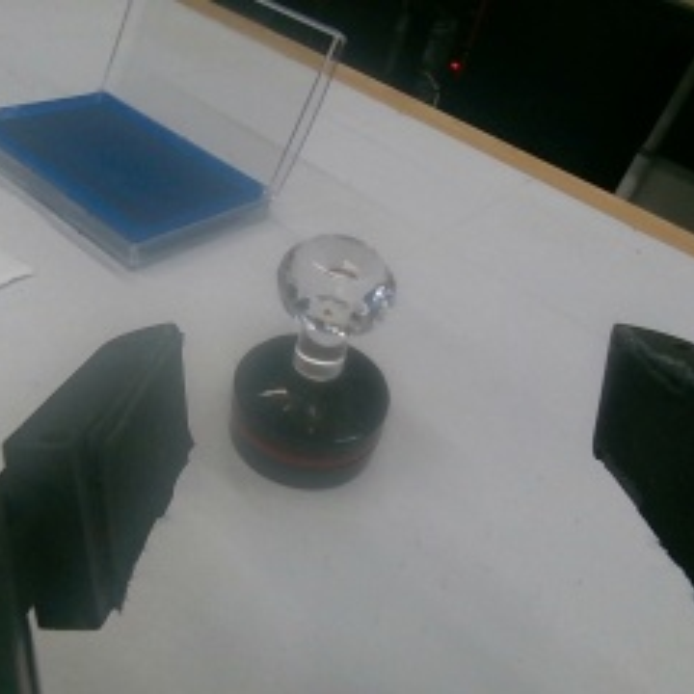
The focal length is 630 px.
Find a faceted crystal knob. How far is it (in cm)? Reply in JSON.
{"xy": [333, 276], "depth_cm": 17.7}
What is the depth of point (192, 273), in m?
0.281
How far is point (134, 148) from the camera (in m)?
0.327
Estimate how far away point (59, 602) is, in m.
0.069
